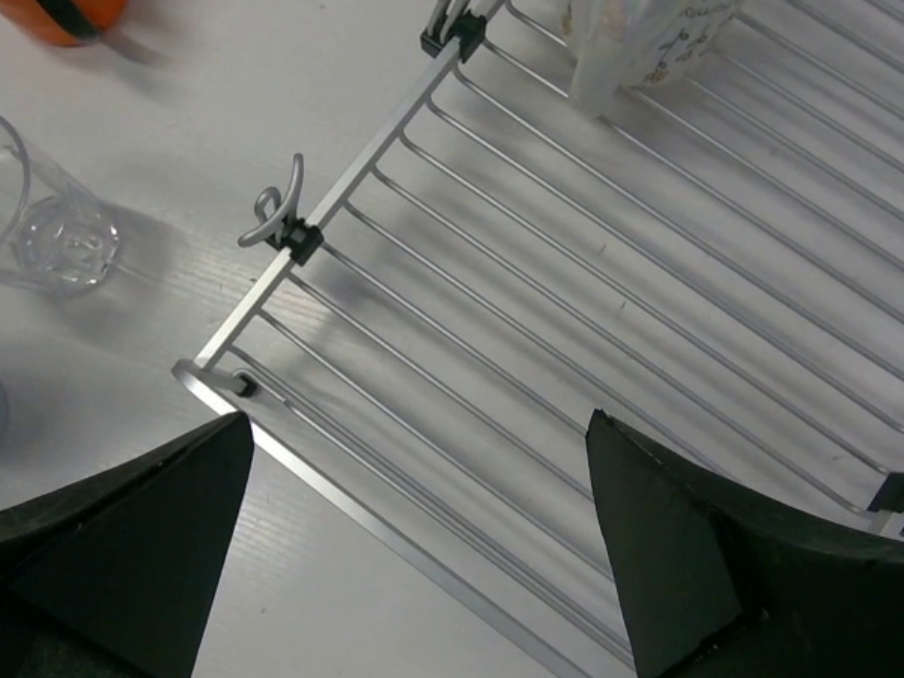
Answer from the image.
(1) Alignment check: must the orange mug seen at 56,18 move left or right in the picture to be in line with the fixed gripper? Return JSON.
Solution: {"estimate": "right"}
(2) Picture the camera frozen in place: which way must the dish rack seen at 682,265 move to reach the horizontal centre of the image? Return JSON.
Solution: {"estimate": "left"}
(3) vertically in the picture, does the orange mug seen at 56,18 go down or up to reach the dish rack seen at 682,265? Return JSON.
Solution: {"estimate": "down"}
